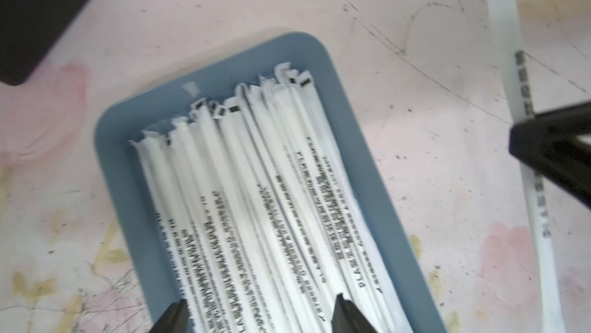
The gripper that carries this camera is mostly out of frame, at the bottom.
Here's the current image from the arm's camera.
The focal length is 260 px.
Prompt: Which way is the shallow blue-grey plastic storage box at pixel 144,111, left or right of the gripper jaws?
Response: I'm going with left.

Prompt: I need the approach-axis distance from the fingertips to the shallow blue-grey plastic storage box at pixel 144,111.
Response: 156 millimeters or so.

